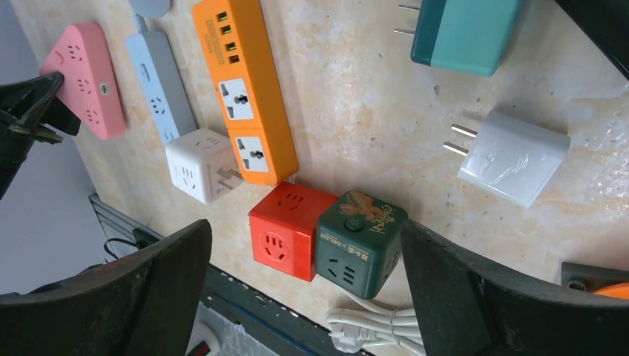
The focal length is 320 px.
- After rotating the frame by 180°, which direction from the pink power strip, left or right, would you look to find the adapter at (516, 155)?
= left
- With a gradient filter shading the lower part of the frame, which of the pink power strip or the adapter receives heavier shading?
= the adapter
- After the wrist spins the camera half a turn around its viewing axis, where would the adapter be relative to the pink power strip: right or left?
= left
- If a sonar at the camera pinged, whose echo would come back last, the pink power strip or the adapter?
= the pink power strip
